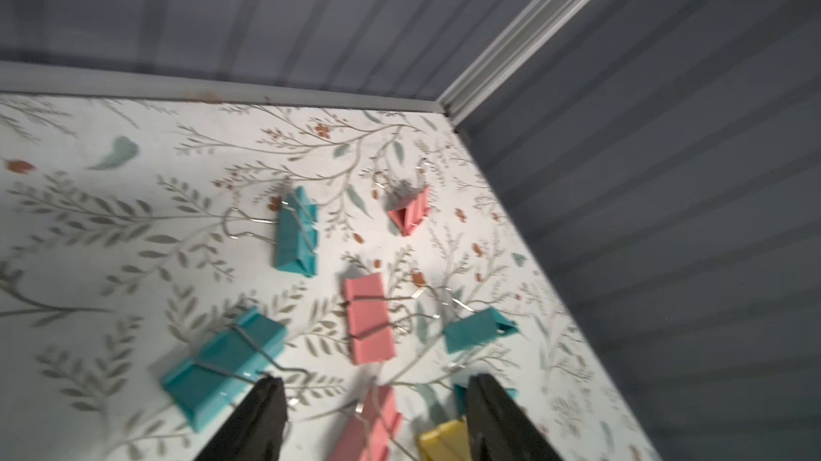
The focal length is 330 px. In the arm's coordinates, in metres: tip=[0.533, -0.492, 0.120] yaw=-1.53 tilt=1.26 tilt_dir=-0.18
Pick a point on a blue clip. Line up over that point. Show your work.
Blue clip: at (200, 389)
Where the gripper would land: (257, 439)
Gap right in the image ≈ -0.034 m
Gap up in the image ≈ 0.012 m
Image right, in the arm's axes = (cos(yaw), sin(yaw)) = (cos(-1.53), sin(-1.53)) = (0.041, -0.999)
Image up, in the arm's axes = (-sin(yaw), cos(yaw)) = (0.999, 0.041)
Move = gap right · image right + gap up · image up = -0.034 · (0.041, -0.999) + 0.012 · (0.999, 0.041) = (0.011, 0.034) m
Goal = tip + move = (0.533, -0.492) + (0.011, 0.034) = (0.544, -0.458) m
Distance to move = √(0.011² + 0.034²) = 0.036 m
Lined up before the move (within 0.02 m)? 0.036 ≥ 0.02, so no
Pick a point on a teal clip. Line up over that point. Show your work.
Teal clip: at (295, 259)
Where the gripper would land: (257, 439)
Gap right in the image ≈ -0.004 m
Gap up in the image ≈ 0.081 m
Image right, in the arm's axes = (cos(yaw), sin(yaw)) = (cos(-1.53), sin(-1.53)) = (0.041, -0.999)
Image up, in the arm's axes = (-sin(yaw), cos(yaw)) = (0.999, 0.041)
Move = gap right · image right + gap up · image up = -0.004 · (0.041, -0.999) + 0.081 · (0.999, 0.041) = (0.081, 0.007) m
Goal = tip + move = (0.533, -0.492) + (0.081, 0.007) = (0.614, -0.485) m
Distance to move = √(0.081² + 0.007²) = 0.081 m
Lined up before the move (within 0.02 m)? 0.081 ≥ 0.02, so no
